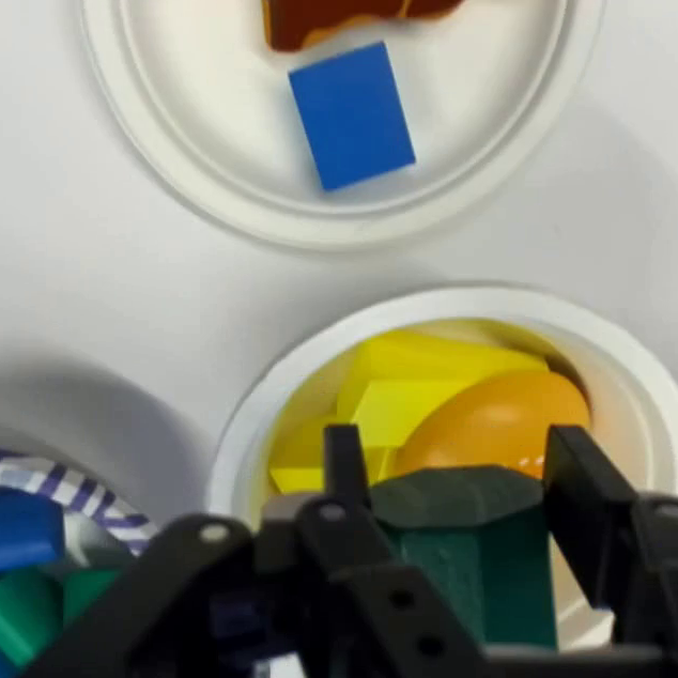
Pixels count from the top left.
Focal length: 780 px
> Which one's further back, the white plate at (x=490, y=62) or the green block at (x=10, y=602)?
the green block
